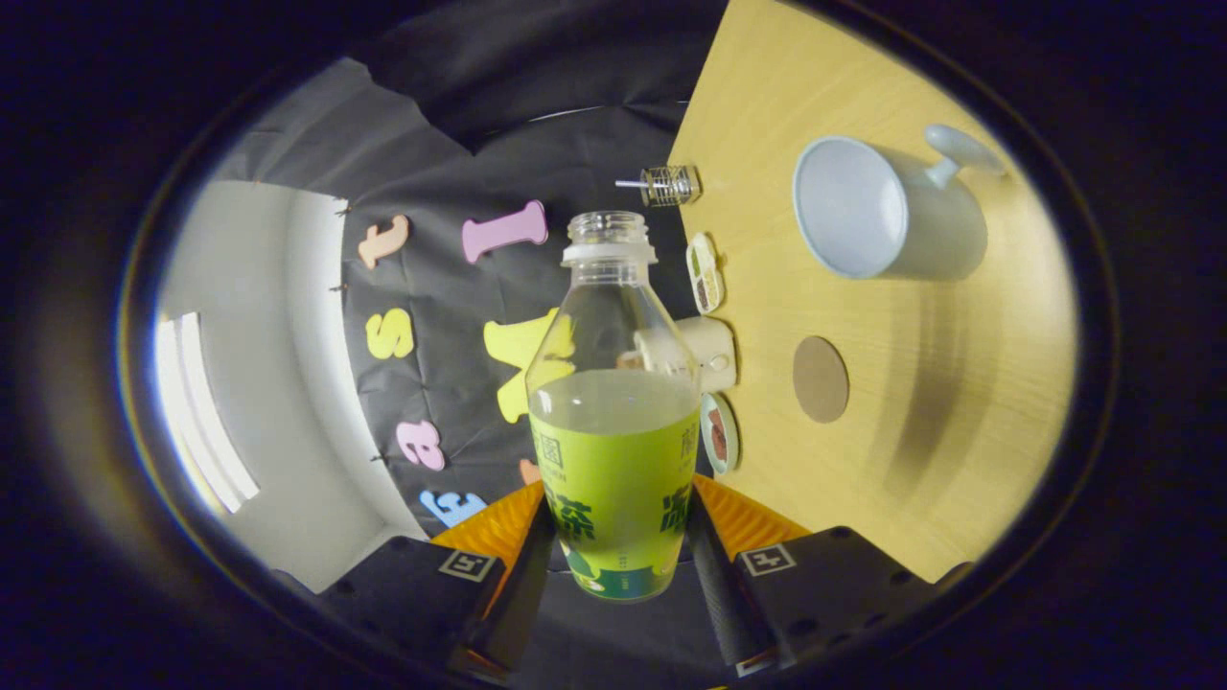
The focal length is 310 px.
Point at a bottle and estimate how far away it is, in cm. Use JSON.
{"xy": [611, 377], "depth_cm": 8.8}
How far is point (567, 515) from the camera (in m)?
0.096
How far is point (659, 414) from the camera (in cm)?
8.8
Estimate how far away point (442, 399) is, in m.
0.928
